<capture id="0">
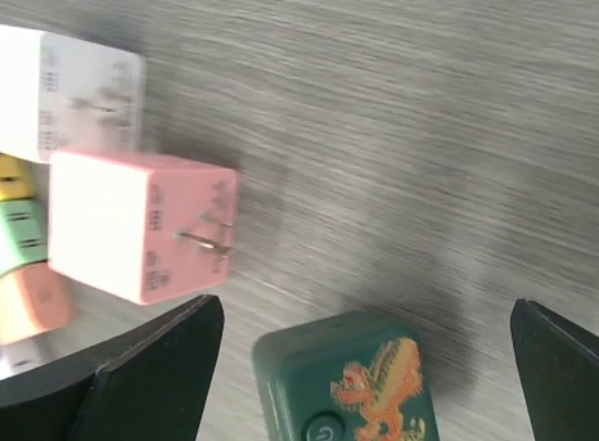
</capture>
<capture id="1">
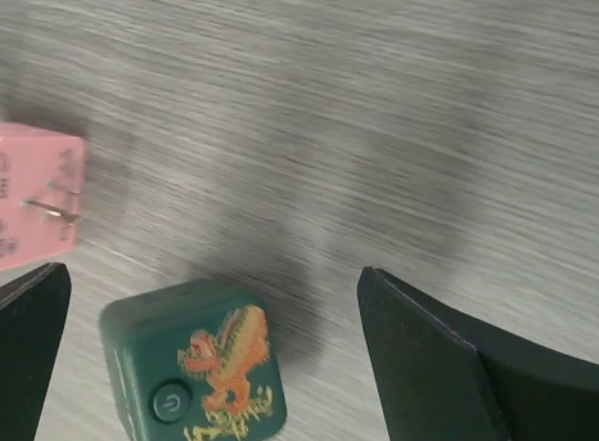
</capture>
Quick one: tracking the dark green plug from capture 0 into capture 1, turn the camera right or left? left
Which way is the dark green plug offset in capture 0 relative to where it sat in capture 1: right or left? right
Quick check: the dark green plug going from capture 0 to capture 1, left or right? left
